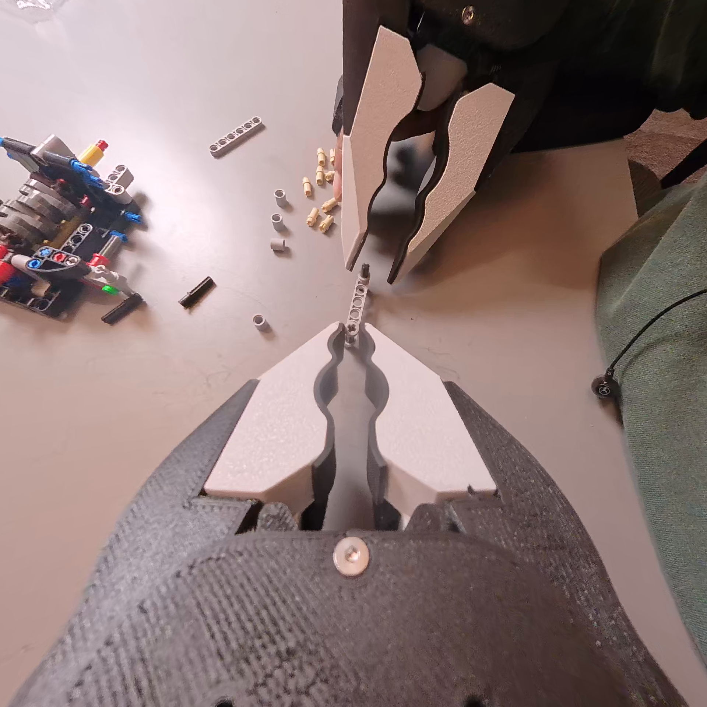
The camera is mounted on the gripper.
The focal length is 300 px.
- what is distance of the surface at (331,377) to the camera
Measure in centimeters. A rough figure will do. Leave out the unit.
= 10
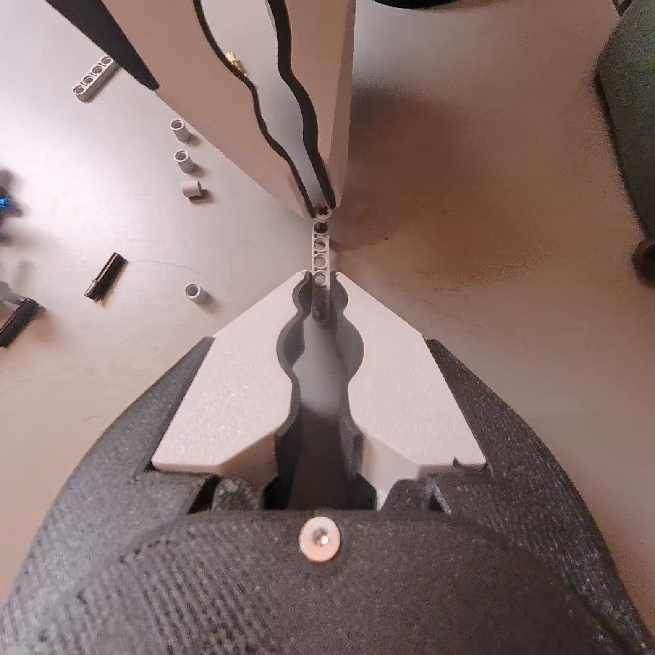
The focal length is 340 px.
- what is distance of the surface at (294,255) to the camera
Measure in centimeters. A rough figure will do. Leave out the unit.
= 16
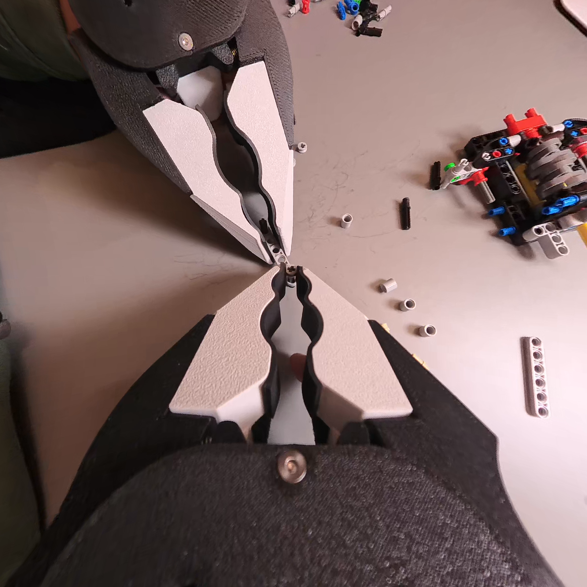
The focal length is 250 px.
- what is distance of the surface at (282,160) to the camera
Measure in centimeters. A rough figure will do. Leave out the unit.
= 14
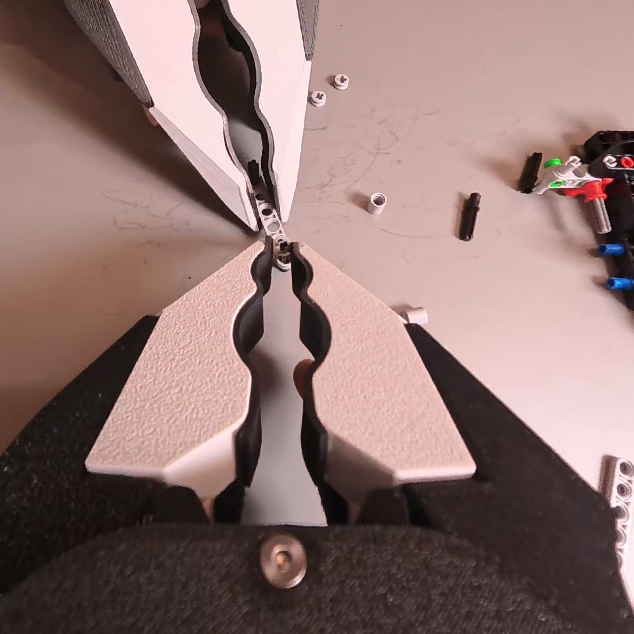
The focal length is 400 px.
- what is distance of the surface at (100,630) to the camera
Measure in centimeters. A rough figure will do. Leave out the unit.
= 5
